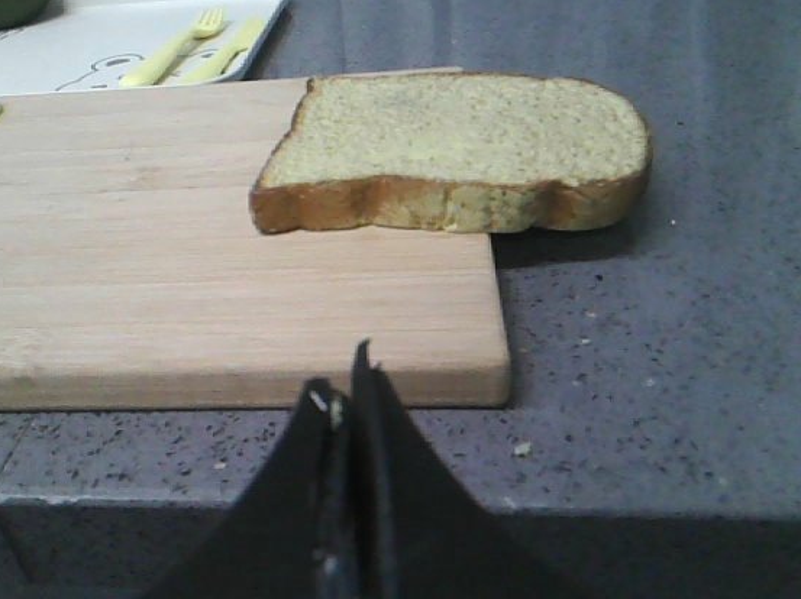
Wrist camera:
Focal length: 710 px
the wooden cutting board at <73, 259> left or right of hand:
Left.
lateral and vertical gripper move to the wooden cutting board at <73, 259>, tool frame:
10 centimetres left, 3 centimetres down.
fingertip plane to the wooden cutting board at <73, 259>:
14 centimetres.
